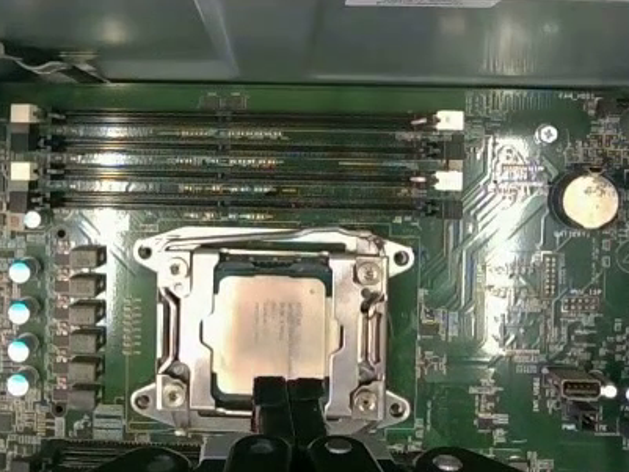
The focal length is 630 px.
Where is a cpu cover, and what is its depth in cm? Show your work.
Pixel: (275, 248)
Endpoints: (156, 330), (385, 333)
Apparent span = √((385 - 156)² + (333 - 330)²) = 229 px
Physical span ≈ 8.2 cm
Distance from the camera = focal length × physical span / apparent span = 630 × 8.2 / 229 = 22.6 cm
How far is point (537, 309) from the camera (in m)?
0.227
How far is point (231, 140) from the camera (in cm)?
22.8
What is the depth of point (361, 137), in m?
0.226
